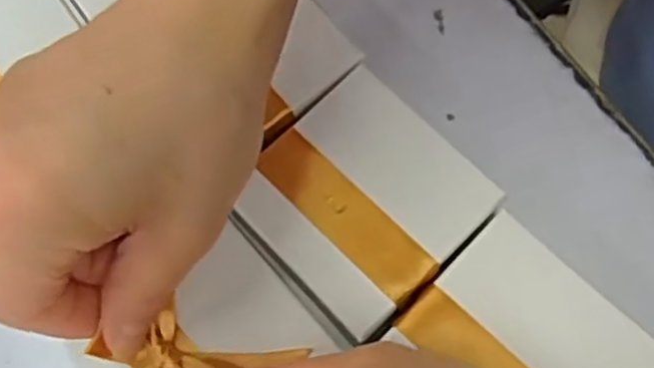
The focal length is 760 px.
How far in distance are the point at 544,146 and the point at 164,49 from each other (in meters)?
0.162

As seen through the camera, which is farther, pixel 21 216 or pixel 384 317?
pixel 384 317

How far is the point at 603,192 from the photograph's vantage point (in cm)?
28.6

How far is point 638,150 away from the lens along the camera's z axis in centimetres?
29.0

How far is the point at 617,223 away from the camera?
28.2 cm

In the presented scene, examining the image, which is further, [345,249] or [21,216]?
[345,249]

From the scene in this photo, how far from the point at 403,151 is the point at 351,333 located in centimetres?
6.5

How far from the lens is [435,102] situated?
297mm

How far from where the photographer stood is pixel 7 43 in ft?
0.888

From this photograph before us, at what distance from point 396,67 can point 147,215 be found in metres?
0.136

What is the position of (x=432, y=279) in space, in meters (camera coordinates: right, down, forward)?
(0.034, 0.031, 0.252)

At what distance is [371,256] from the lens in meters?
0.254

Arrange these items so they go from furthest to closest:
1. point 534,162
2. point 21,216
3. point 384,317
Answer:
point 534,162 → point 384,317 → point 21,216

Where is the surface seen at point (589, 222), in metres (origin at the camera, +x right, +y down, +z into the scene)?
(0.096, 0.014, 0.282)

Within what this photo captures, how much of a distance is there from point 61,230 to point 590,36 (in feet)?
0.957

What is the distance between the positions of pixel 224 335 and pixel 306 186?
0.185ft

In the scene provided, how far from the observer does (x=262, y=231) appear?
0.831ft

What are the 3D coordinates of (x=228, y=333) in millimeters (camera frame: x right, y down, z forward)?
(-32, 48, 245)

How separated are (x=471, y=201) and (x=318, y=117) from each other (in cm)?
6.0

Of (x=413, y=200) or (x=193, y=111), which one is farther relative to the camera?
(x=413, y=200)

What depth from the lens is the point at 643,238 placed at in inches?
11.05

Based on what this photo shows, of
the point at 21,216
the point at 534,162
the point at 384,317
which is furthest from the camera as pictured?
the point at 534,162

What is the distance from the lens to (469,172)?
0.263m
